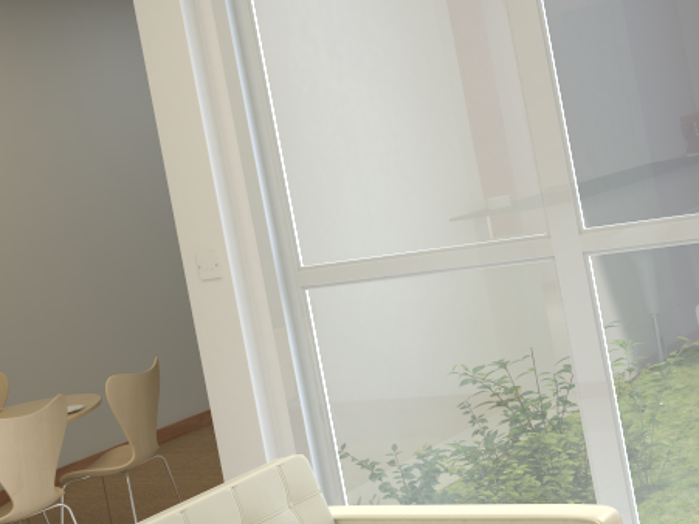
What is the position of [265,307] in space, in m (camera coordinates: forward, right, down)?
(5.68, -0.34, 0.18)

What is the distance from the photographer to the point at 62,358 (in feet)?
29.3

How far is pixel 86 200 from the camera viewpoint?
9.22 metres

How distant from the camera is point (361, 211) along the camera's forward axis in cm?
539

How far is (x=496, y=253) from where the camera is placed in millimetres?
5045

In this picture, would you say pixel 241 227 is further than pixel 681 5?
Yes

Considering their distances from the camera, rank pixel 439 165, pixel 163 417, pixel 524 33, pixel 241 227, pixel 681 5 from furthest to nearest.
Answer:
pixel 163 417
pixel 241 227
pixel 439 165
pixel 524 33
pixel 681 5

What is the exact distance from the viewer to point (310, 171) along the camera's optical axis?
18.1ft

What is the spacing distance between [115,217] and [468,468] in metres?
4.72

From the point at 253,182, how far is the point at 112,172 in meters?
4.02

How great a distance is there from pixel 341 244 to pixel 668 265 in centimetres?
139

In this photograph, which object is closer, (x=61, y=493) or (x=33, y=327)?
(x=61, y=493)

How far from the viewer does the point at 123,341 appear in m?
9.36

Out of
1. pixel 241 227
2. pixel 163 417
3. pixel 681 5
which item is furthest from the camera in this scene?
pixel 163 417

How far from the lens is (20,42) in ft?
29.2

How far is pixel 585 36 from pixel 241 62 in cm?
154

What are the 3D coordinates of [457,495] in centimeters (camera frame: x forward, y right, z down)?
(535, 42, 90)

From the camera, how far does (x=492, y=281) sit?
16.7ft

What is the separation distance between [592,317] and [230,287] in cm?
157

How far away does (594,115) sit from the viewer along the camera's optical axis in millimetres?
4728

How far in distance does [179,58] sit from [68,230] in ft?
12.2

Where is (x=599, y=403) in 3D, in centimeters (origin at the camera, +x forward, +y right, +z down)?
(491, 89, 51)

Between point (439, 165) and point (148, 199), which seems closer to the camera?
point (439, 165)
